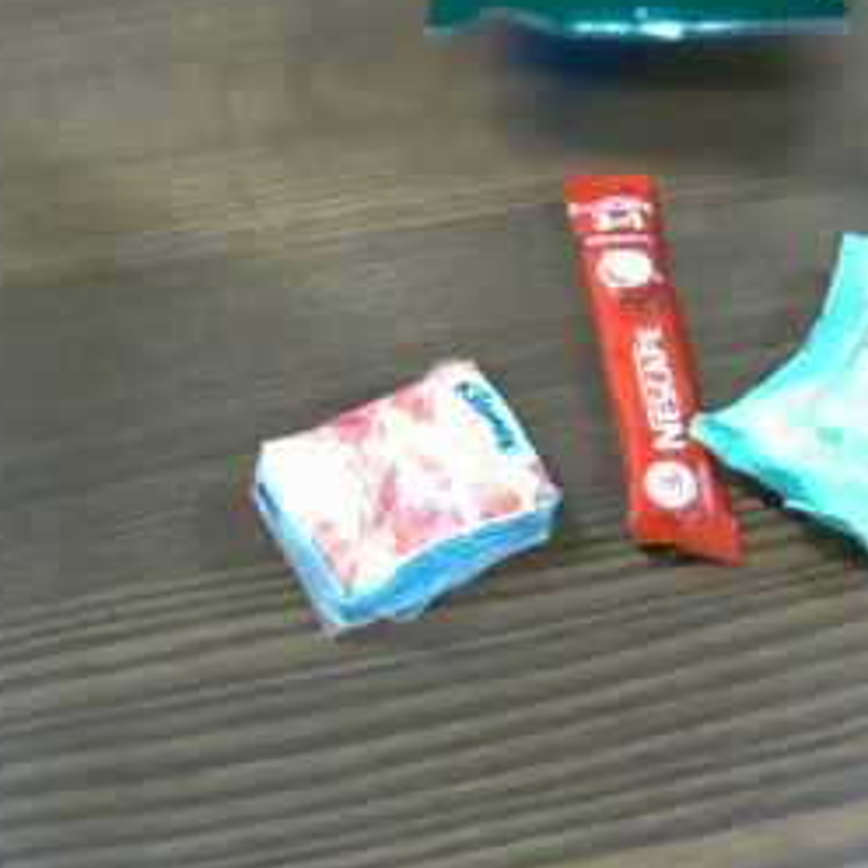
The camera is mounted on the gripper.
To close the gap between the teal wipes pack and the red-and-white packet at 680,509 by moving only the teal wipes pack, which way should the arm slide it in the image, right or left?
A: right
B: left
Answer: B: left
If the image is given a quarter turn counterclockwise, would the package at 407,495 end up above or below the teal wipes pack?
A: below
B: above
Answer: A: below
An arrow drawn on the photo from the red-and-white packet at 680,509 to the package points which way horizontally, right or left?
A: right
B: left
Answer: B: left
